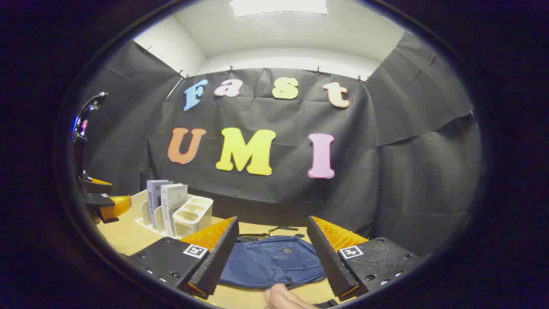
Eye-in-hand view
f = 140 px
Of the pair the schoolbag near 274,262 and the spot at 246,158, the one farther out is the spot at 246,158.
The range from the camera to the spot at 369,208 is 688mm.
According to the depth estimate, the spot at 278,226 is 780mm from the camera.
